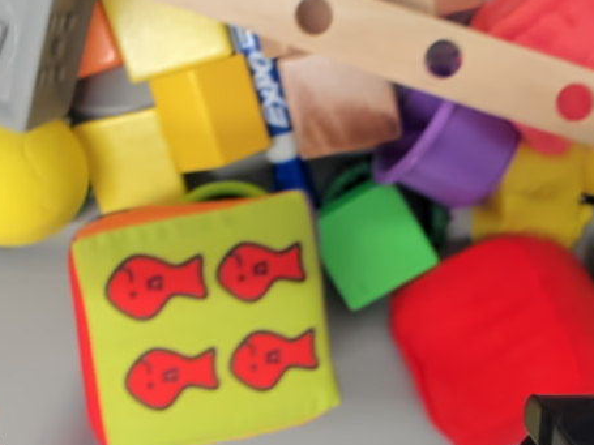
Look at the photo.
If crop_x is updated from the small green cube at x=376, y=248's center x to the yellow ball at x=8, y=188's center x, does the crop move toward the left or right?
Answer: left
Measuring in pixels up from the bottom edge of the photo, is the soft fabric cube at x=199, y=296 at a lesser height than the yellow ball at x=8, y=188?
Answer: yes
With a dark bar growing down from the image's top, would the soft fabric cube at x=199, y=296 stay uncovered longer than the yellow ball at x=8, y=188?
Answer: yes
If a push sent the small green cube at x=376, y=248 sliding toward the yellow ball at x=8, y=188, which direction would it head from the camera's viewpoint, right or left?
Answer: left
